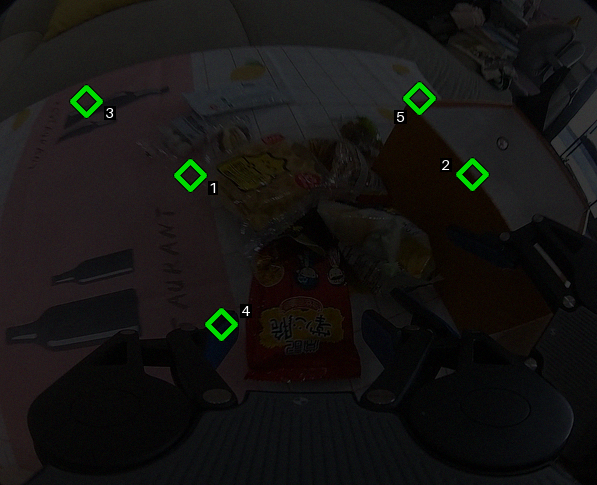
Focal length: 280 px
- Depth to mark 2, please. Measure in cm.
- 17.6 cm.
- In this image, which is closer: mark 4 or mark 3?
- Mark 4.
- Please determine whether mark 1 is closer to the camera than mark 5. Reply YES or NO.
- YES.
